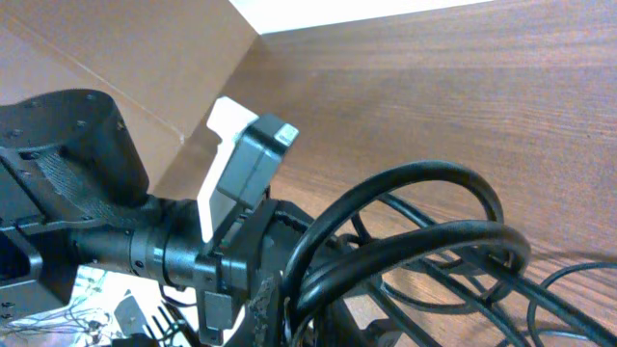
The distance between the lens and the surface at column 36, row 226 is 176 mm.
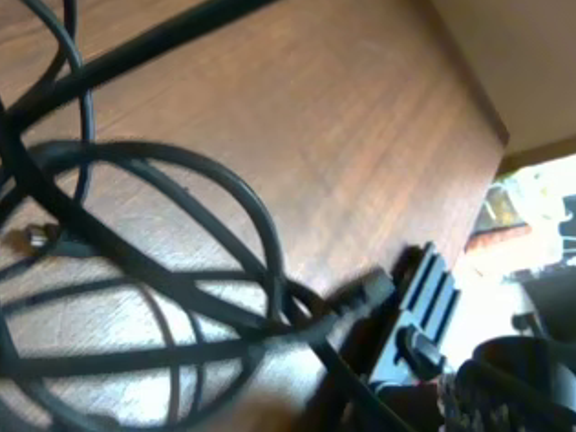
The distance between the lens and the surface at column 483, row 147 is 789 mm.
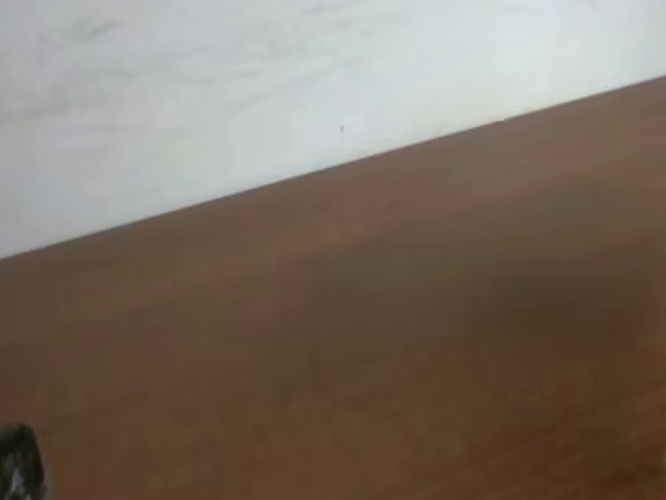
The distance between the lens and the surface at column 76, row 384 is 429 mm.
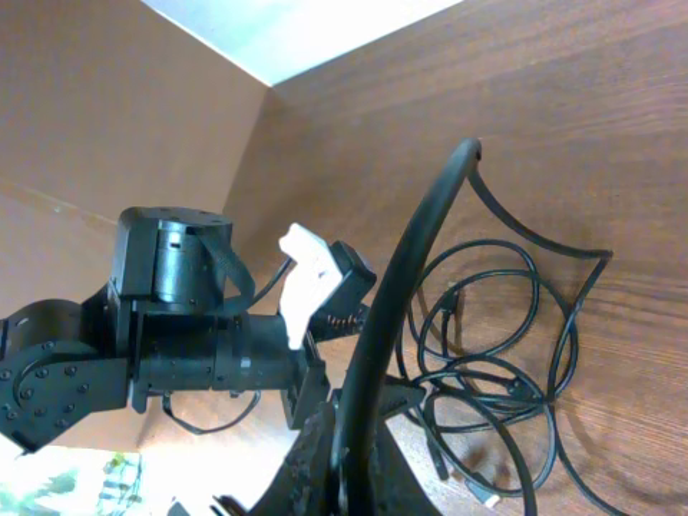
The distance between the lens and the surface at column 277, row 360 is 334 mm.
